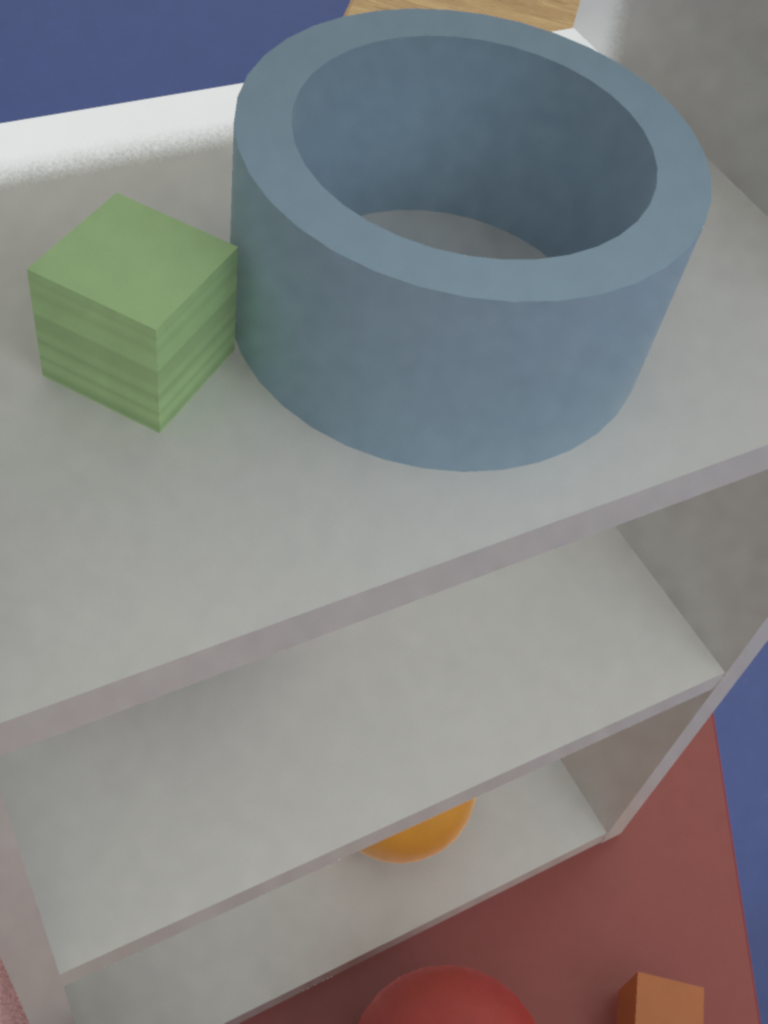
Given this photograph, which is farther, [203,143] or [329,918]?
[329,918]

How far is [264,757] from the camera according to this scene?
1.148 ft

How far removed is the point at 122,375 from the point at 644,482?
0.369 ft

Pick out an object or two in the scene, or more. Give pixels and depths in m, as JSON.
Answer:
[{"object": "block", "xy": [135, 310], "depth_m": 0.216}]

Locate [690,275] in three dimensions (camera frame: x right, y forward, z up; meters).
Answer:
(0.079, 0.292, 0.061)

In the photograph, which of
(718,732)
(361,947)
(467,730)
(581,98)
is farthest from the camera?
(718,732)

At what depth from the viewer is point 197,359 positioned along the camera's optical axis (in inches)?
9.36

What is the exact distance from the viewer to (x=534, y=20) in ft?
4.934

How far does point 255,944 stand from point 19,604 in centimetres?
29.2

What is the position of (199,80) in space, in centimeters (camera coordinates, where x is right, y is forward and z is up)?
(-34.4, 212.0, 80.4)

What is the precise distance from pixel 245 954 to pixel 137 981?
0.042m

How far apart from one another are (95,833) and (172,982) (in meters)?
0.144

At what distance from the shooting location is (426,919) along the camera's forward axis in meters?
0.470

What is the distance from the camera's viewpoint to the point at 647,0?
328mm

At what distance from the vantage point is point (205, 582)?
21.6cm

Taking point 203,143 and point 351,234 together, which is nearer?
point 351,234

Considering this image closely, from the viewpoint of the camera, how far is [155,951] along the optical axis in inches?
17.64

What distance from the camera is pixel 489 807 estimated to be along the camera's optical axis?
504 millimetres
